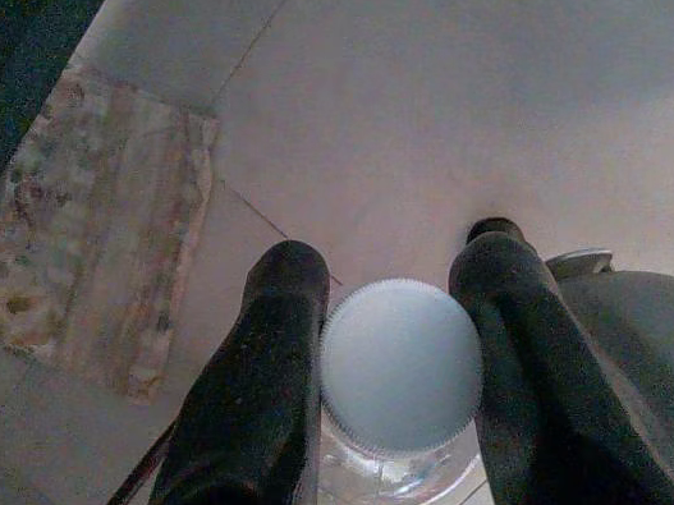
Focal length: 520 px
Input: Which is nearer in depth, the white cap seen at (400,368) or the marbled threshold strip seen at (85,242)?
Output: the white cap
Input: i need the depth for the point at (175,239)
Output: 674 mm
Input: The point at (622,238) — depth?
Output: 542 mm
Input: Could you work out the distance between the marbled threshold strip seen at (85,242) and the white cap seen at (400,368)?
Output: 718 mm
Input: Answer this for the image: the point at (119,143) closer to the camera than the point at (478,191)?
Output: no
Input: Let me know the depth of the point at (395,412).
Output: 77 mm
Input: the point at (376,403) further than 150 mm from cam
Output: no
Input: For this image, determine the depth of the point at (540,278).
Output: 83 mm
